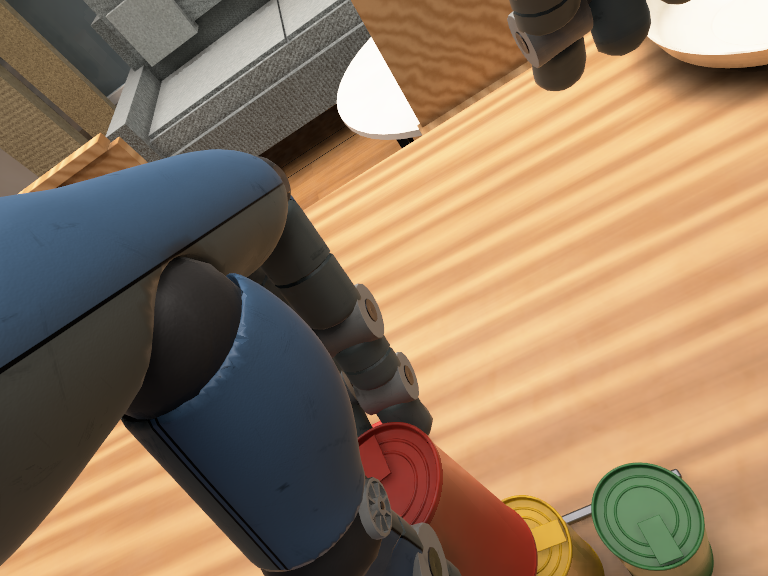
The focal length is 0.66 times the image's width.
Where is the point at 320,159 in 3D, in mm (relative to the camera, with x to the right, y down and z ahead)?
(-319, -646, 2589)

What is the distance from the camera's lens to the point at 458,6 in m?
1.202

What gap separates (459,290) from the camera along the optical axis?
63.0 cm

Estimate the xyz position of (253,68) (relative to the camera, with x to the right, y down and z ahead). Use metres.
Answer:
(-0.558, -0.939, 2.202)

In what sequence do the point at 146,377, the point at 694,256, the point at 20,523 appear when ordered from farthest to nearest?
1. the point at 694,256
2. the point at 146,377
3. the point at 20,523

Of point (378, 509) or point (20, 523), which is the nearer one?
point (20, 523)

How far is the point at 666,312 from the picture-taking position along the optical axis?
488 millimetres

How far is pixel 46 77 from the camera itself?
2739 millimetres

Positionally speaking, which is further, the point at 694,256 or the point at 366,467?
the point at 694,256

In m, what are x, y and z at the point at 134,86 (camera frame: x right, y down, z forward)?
(-1.223, -0.988, 2.523)

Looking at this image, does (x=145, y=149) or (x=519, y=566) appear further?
(x=145, y=149)

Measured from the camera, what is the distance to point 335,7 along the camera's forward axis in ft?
6.969

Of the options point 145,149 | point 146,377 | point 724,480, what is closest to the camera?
point 146,377

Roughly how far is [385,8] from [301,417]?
48.99 inches

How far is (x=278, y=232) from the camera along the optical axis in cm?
17.4

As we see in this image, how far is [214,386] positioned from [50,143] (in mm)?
3490

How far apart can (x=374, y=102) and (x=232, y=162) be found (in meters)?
1.621

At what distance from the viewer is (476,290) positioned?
0.617 m

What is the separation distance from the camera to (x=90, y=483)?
771mm

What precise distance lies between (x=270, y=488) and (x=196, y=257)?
5.8 cm

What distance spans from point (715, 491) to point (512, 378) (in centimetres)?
19.2

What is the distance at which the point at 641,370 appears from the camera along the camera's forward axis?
18.48 inches

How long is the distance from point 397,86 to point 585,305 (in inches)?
52.24
